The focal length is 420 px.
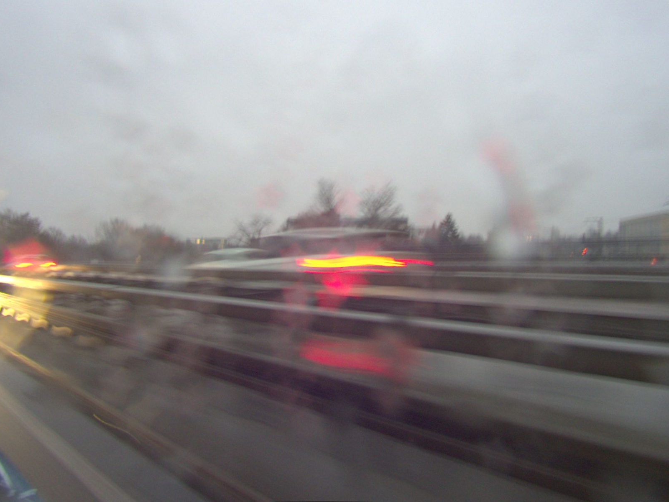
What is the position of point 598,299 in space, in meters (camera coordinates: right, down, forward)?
(2.02, 0.36, 3.25)

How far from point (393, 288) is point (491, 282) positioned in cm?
115

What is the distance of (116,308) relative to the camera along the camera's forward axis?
8581 mm

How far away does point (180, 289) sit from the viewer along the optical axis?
7.76 meters

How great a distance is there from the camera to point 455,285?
3830 mm

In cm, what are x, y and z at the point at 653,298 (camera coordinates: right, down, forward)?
(223, 32, 297)

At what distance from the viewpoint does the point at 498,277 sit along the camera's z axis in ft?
11.7

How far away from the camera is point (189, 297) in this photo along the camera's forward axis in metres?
7.55

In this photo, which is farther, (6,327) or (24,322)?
(24,322)

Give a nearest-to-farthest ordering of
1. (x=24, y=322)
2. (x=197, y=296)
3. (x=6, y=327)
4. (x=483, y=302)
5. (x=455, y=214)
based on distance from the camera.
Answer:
(x=483, y=302)
(x=455, y=214)
(x=197, y=296)
(x=6, y=327)
(x=24, y=322)

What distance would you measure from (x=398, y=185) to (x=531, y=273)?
12.2 feet

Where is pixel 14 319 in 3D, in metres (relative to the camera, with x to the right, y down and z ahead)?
(-6.71, 1.40, 8.59)

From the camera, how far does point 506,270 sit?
11.6 ft

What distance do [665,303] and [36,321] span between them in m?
10.2

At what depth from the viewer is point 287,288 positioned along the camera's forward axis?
8.23 meters

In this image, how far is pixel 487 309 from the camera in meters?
4.03

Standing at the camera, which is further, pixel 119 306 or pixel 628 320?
pixel 119 306

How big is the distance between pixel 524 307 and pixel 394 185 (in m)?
3.54

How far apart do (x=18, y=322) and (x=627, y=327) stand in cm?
1018

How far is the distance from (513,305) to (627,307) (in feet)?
2.85

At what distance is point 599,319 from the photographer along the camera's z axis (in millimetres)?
3409

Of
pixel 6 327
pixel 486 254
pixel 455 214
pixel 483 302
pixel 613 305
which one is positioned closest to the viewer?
pixel 613 305
